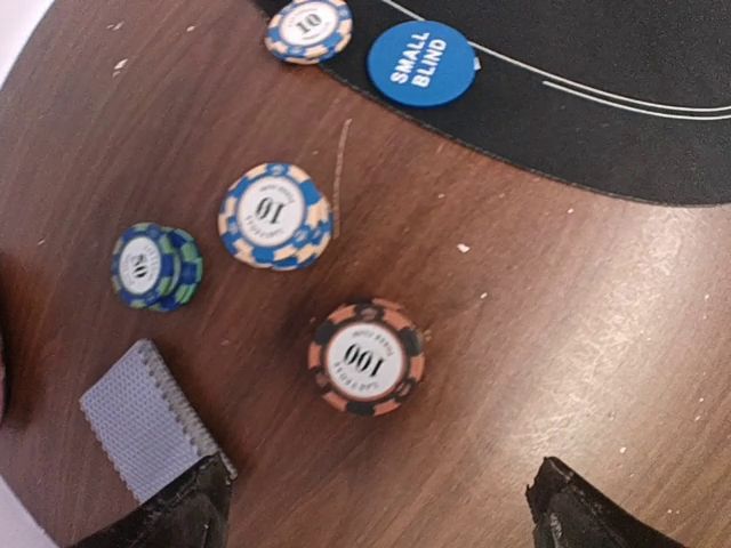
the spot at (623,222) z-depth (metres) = 0.149
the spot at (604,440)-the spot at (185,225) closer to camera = spot at (604,440)
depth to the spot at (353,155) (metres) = 0.163
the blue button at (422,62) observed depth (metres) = 0.153
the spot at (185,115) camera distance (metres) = 0.174
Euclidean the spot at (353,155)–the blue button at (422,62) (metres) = 0.054
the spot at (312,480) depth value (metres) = 0.166
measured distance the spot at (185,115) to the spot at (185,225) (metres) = 0.061
